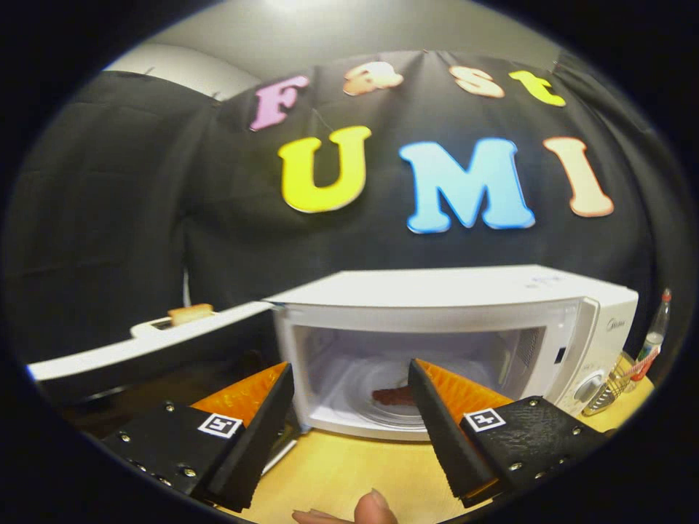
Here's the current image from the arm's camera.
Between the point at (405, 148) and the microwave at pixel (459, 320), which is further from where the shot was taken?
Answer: the point at (405, 148)
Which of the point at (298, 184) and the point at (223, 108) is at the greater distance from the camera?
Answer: the point at (223, 108)
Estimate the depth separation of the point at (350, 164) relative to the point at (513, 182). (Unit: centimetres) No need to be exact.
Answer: 17 cm
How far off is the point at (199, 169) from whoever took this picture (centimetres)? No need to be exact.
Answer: 80 cm
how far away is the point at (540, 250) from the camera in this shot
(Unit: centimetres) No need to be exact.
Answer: 45 cm
